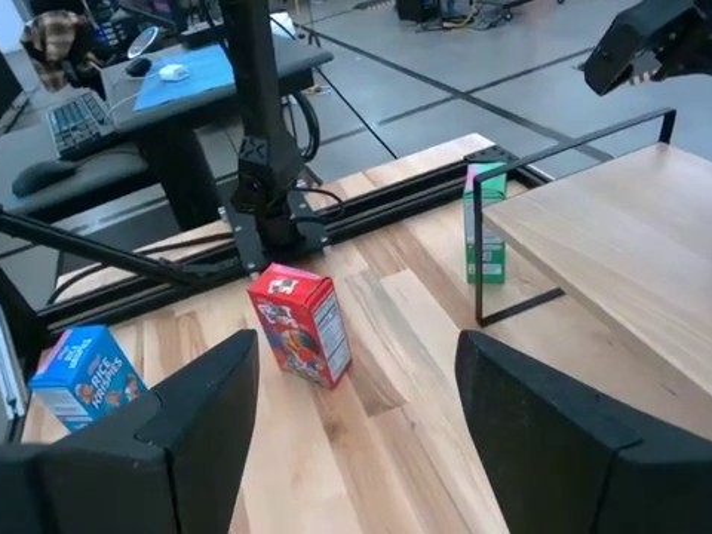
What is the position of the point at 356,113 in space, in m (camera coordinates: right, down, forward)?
(-0.001, -1.096, 3.437)

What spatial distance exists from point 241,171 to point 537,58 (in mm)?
3706

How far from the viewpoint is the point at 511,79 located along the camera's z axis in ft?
11.365

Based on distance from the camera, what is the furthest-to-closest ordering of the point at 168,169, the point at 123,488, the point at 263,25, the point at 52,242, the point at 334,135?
the point at 334,135 → the point at 168,169 → the point at 52,242 → the point at 263,25 → the point at 123,488

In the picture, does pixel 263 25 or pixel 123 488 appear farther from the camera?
pixel 263 25

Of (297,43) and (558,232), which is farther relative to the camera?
(297,43)

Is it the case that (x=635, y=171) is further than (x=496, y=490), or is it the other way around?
(x=635, y=171)

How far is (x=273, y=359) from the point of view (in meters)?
0.547

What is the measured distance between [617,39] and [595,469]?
274mm

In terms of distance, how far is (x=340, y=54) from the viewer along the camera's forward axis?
15.302ft

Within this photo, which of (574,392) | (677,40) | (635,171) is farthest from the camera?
(635,171)

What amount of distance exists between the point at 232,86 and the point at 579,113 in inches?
99.90

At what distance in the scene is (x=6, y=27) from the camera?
4.281 m

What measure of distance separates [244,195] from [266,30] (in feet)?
0.684

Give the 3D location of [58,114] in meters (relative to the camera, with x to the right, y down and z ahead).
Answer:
(-0.801, -0.410, 1.220)

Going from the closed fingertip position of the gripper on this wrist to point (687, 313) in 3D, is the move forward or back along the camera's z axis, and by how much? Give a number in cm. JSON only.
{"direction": "forward", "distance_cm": 21.0}

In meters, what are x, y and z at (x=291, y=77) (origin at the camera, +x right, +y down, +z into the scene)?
(-0.139, -0.404, 1.015)

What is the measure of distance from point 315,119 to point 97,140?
0.657 meters

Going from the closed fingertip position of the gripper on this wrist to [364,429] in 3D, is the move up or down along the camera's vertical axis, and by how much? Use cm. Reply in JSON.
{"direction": "down", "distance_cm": 13.6}

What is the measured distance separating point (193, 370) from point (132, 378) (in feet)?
1.528

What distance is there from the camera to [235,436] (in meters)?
0.083

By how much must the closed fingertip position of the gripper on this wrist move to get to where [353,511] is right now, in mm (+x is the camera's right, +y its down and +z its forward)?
(-4, 185, 290)

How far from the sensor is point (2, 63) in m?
4.244

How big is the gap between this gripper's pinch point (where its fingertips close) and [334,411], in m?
0.391

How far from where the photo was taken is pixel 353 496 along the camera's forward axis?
41.0 cm

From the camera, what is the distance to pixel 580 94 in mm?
3110

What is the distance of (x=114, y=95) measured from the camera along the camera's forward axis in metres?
1.049
